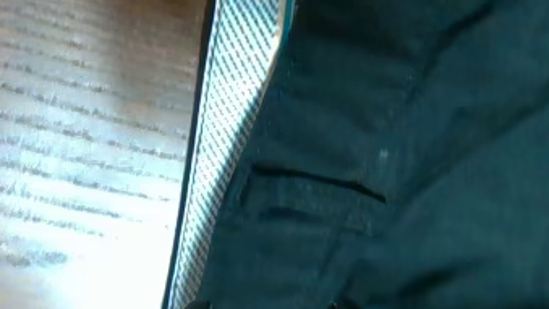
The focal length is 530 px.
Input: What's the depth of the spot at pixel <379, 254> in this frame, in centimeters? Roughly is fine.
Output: About 18 centimeters.
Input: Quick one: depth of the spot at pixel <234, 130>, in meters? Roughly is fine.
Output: About 0.15 meters.
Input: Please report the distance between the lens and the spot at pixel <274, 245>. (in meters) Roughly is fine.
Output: About 0.17 meters.
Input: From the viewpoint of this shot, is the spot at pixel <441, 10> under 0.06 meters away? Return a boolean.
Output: False
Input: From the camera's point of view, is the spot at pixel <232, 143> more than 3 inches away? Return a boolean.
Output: True
